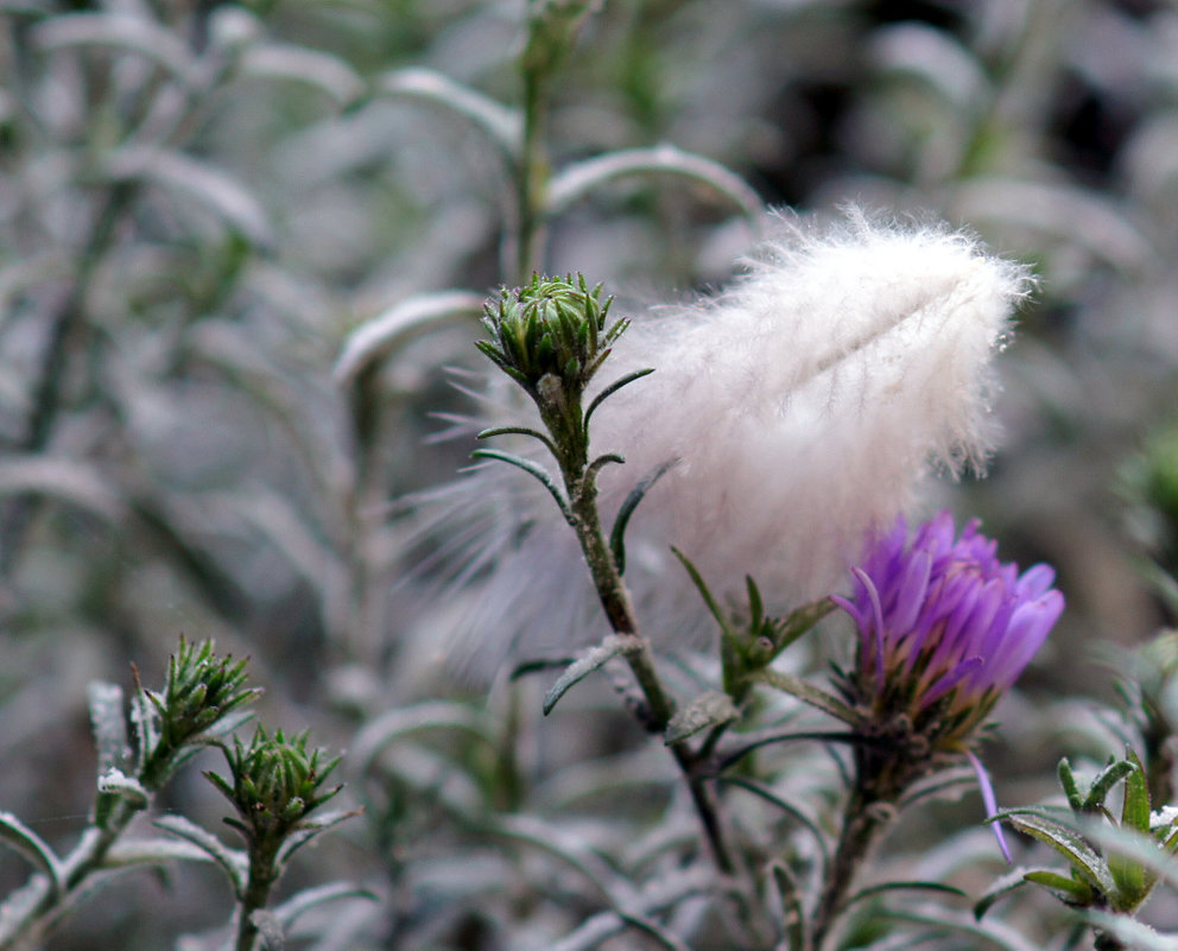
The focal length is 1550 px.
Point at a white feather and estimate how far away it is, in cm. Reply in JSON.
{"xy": [752, 437], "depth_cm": 11.6}
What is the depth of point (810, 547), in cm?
11.9
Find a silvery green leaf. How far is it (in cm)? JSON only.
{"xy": [652, 166], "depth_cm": 14.8}
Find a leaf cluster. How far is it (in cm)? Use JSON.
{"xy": [273, 784], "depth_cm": 10.7}
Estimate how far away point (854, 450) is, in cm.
11.6
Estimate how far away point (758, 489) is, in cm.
11.8
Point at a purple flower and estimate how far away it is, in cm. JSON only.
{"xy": [937, 647], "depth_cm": 11.4}
